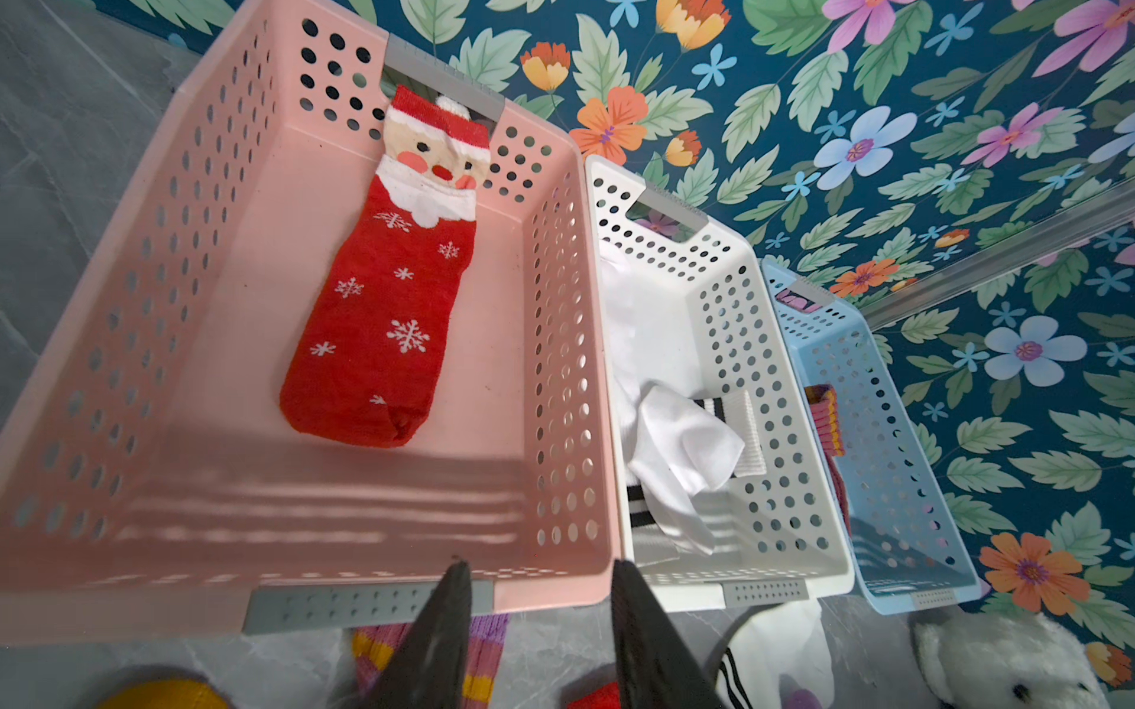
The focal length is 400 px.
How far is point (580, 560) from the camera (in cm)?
20.0
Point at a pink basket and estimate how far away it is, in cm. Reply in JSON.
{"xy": [122, 344], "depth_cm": 14.5}
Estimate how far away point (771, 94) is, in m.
0.35
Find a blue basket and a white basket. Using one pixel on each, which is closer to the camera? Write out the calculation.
Blue basket: pixel (891, 429), depth ≈ 44.7 cm
White basket: pixel (737, 344), depth ≈ 39.3 cm
Depths: 39.3 < 44.7
Answer: white basket
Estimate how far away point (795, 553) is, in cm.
31.0
